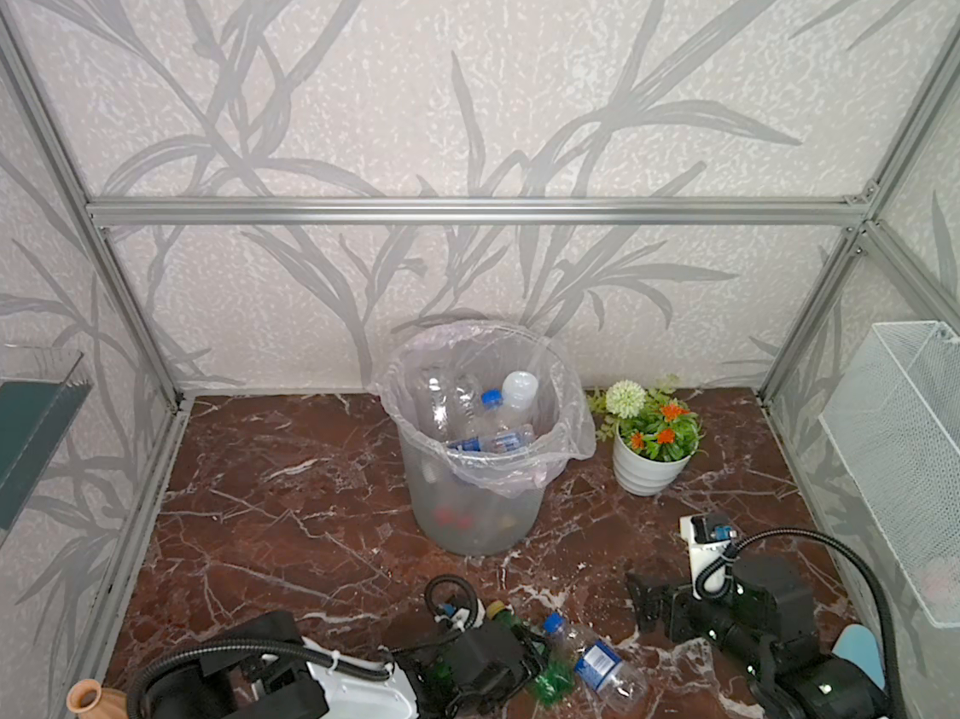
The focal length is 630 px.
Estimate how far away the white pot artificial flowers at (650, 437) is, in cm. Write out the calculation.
Endpoints: (631, 380), (670, 494)
Real size ≈ 21.0 cm
Apparent size = √((670 − 631)² + (494 − 380)²) = 120 px
Distance from the camera = focal length × real size ÷ apparent size = 630 × 21.0 ÷ 120 = 110.2 cm
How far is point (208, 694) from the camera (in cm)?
48.0
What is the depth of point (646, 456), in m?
0.990
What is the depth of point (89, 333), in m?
1.007
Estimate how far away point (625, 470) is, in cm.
104.0
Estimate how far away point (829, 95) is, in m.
0.858
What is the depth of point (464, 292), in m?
1.103
